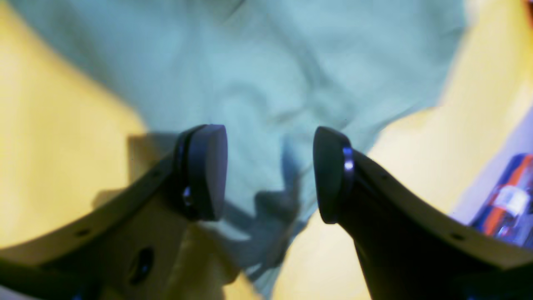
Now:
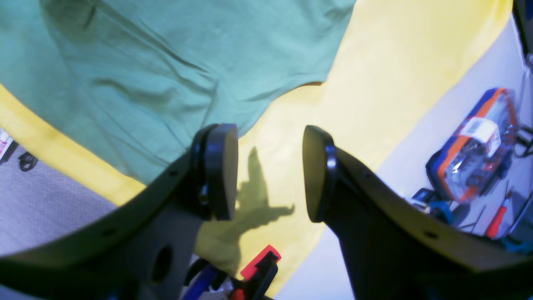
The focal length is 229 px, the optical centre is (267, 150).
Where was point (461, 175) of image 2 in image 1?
hidden
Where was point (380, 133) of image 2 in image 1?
hidden
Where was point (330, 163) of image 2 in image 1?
on the gripper
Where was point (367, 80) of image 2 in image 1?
[418, 156]
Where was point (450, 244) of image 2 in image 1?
on the gripper
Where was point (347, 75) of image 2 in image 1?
[401, 152]
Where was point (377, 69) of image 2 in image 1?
[430, 143]
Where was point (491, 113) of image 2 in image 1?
[522, 181]
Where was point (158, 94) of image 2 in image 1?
hidden
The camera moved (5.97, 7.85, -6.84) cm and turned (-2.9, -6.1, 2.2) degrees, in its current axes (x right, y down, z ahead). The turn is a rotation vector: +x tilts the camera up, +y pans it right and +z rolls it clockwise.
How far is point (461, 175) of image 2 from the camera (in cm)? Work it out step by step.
In image 1: hidden, so can't triangulate
Estimated depth ≈ 37.9 cm
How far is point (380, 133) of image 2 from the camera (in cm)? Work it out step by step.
In image 1: hidden, so can't triangulate
Estimated depth ≈ 33.1 cm
